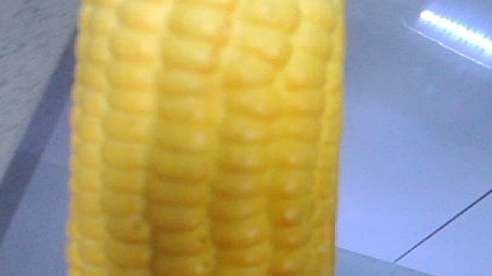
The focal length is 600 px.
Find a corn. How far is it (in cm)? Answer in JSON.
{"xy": [208, 97], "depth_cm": 8.3}
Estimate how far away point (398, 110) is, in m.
0.62
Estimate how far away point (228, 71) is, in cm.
8.4
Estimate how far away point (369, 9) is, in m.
0.53
